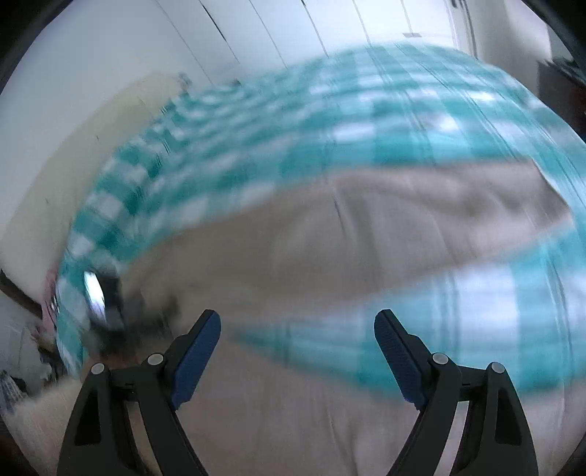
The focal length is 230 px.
(1) Pixel (222, 361) — depth?
Solution: 23.4 cm.
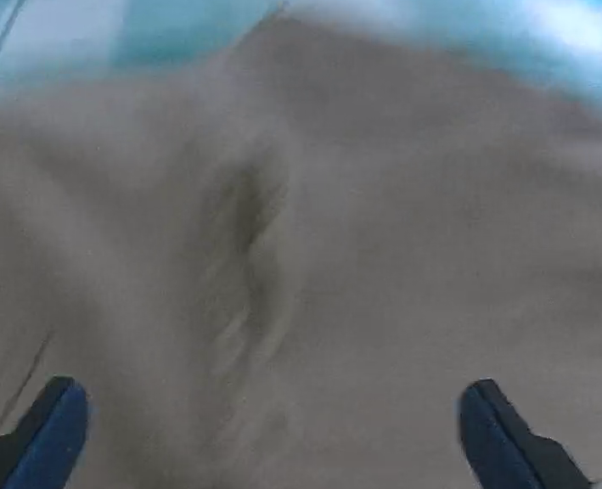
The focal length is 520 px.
(2) Pixel (488, 170) — depth?
Solution: 22.7 cm.
